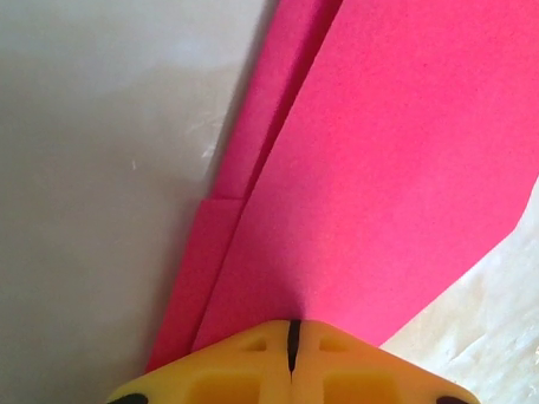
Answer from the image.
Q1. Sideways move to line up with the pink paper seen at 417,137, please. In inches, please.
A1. Best guess: 1.0 inches to the right.

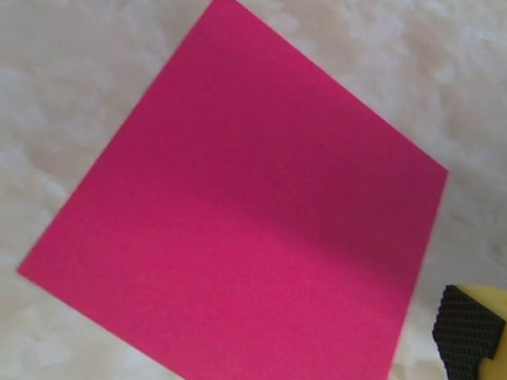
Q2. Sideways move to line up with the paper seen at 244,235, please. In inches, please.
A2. Best guess: 0.9 inches to the right.

